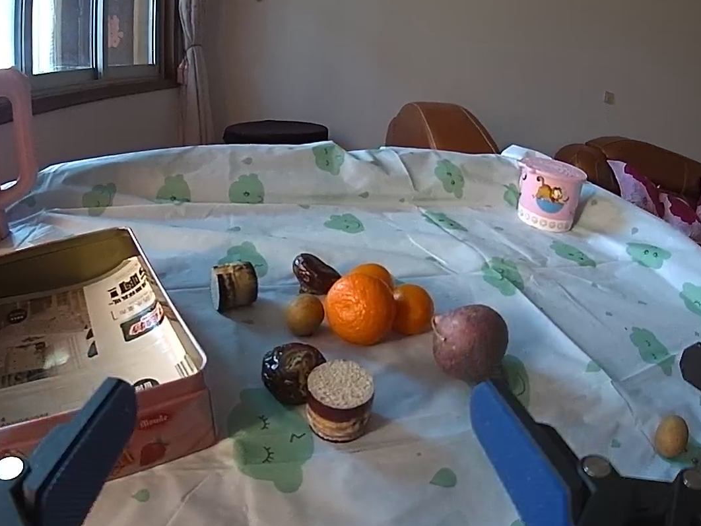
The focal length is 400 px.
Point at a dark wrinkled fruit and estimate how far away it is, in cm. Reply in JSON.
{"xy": [289, 363], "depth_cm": 21.2}
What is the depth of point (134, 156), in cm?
49.2
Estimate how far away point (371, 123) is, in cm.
248.1
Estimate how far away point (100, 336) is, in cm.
25.0
